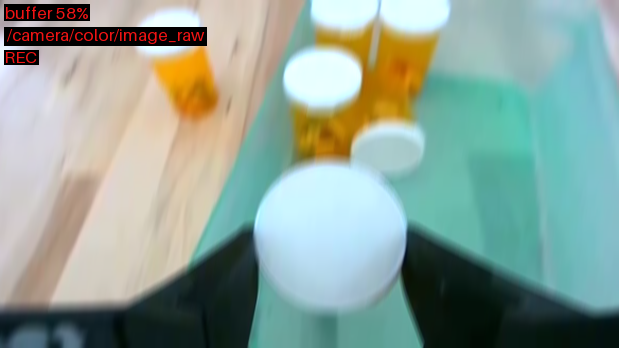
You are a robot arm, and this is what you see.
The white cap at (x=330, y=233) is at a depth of 97 mm.
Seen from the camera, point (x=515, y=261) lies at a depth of 205 mm.
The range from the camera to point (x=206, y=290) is 65 mm.
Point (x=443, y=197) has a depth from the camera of 231 mm.
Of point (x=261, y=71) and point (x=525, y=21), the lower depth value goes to point (x=525, y=21).
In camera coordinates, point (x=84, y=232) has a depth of 225 mm.
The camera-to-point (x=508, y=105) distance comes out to 275 mm.
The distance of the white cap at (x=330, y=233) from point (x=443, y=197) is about 158 mm.
